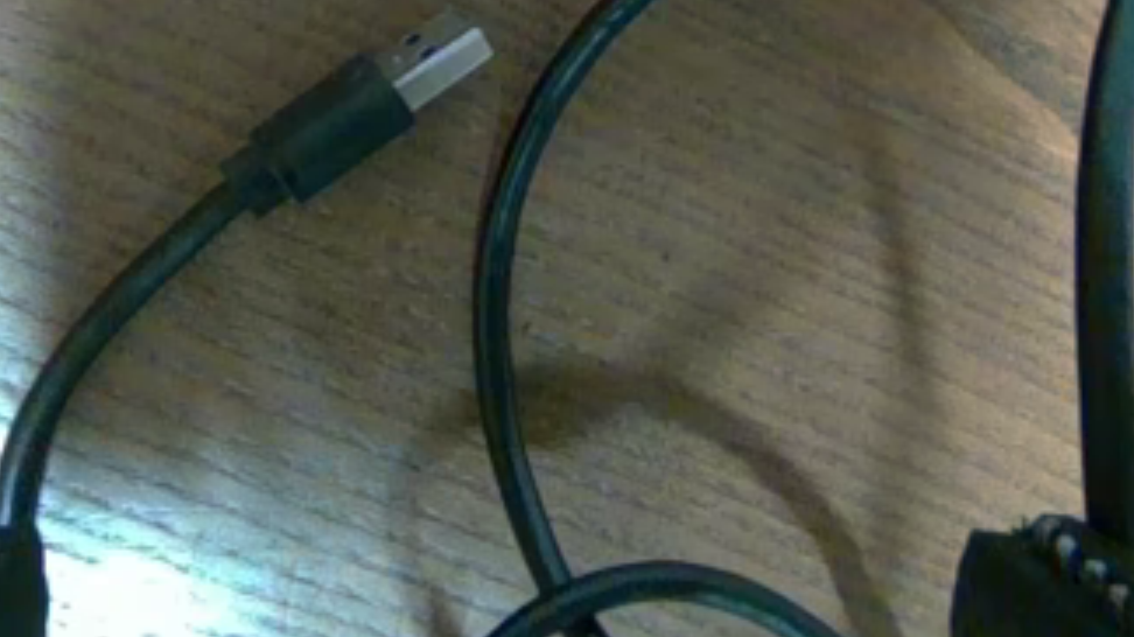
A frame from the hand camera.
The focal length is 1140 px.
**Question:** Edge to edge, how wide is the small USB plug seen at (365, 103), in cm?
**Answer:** 1.1 cm.

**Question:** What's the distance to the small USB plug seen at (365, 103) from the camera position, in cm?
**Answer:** 14.4 cm.

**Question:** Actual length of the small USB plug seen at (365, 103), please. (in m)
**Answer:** 0.036 m.

